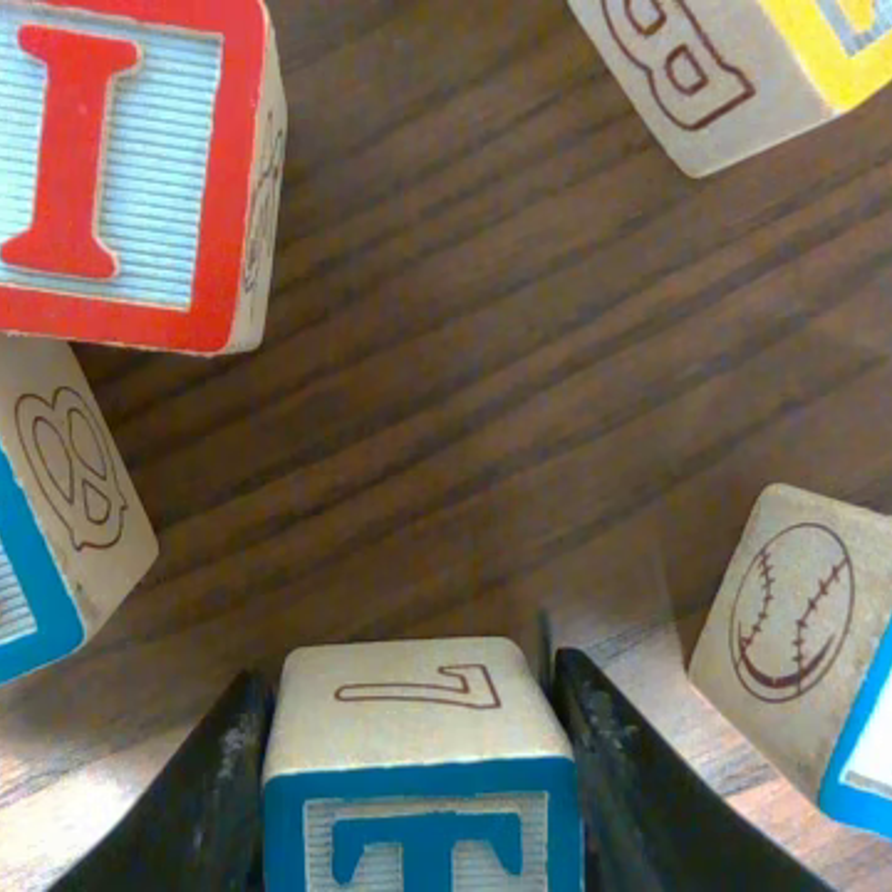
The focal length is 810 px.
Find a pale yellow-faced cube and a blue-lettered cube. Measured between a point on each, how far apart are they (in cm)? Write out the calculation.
Pale yellow-faced cube: pixel (737, 70), depth ≈ 7.7 cm
Blue-lettered cube: pixel (417, 776), depth ≈ 7.3 cm
Gap across the image ≈ 7.3 cm
Depth gap = 7.7 − 7.3 = 0.4 cm
Total distance = √(gap across the image² + depth gap²) = √(7.3² + 0.4²) = 7.3 cm
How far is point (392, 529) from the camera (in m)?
0.10
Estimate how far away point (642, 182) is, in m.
0.10
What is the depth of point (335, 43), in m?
0.10
